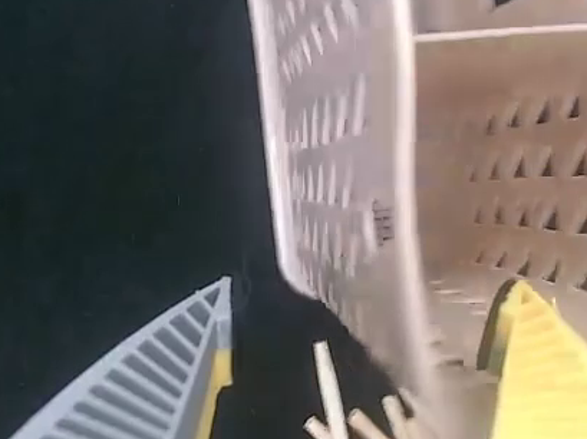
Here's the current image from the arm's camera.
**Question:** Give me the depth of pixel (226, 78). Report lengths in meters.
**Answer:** about 0.24 meters

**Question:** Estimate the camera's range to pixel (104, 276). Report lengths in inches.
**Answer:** about 9 inches

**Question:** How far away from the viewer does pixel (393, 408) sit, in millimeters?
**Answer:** about 260 millimeters

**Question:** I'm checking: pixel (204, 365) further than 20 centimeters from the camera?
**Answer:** no

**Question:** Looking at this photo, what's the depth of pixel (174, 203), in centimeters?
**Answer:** about 24 centimeters

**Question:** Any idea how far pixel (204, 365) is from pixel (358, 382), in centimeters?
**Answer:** about 16 centimeters

